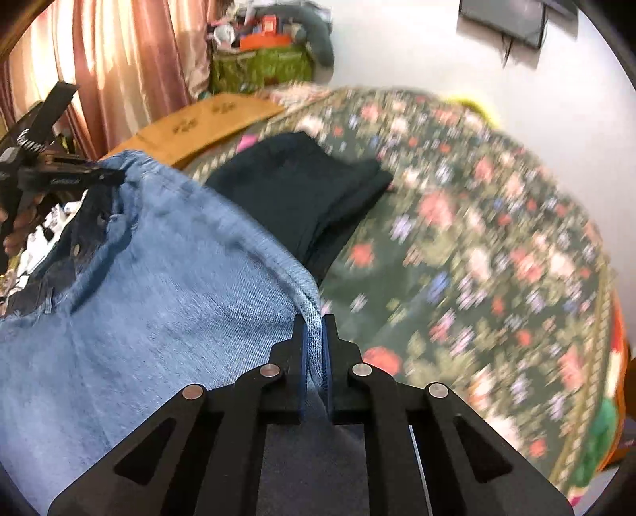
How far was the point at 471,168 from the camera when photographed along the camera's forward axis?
0.37 m

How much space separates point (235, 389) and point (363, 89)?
0.66m

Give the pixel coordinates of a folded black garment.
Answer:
[306, 199]

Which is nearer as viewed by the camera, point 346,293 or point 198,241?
point 198,241

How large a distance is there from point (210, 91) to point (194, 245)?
1.74 m

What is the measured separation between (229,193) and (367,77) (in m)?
1.37

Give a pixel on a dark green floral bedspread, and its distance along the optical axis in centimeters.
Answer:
(497, 245), 25.2 centimeters

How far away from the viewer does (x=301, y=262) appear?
0.510 feet

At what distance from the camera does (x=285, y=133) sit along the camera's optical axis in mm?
340

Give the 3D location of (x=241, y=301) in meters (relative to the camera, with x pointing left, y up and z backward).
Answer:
(0.039, -0.020, -0.129)

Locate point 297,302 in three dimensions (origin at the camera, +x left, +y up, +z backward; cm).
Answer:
(0.8, -1.9, -12.1)

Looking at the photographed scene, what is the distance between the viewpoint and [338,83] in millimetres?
1248

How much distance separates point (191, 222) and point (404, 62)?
4.571 ft

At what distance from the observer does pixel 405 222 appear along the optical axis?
22.1 centimetres

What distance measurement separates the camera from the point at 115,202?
208 millimetres

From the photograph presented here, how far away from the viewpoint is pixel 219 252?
148 millimetres

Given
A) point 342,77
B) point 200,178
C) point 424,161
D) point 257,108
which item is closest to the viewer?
point 200,178

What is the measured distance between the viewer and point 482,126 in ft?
1.32

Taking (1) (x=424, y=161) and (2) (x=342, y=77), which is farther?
(2) (x=342, y=77)
